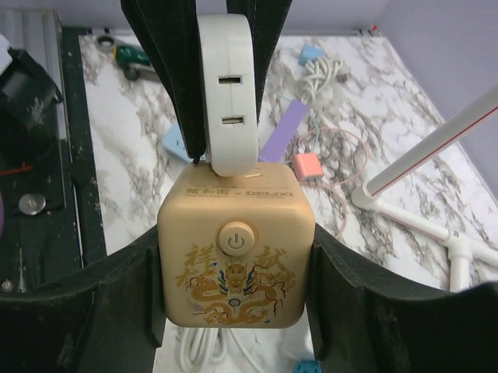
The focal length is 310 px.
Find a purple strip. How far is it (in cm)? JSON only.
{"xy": [274, 151], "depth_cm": 46.0}
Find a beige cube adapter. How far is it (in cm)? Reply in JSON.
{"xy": [236, 235], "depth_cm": 10.3}
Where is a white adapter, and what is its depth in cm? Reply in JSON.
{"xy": [230, 126], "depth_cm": 10.5}
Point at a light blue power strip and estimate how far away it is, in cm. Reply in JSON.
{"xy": [172, 141], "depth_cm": 45.2}
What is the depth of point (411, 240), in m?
0.513
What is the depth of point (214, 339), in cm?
37.3
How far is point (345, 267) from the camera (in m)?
0.086
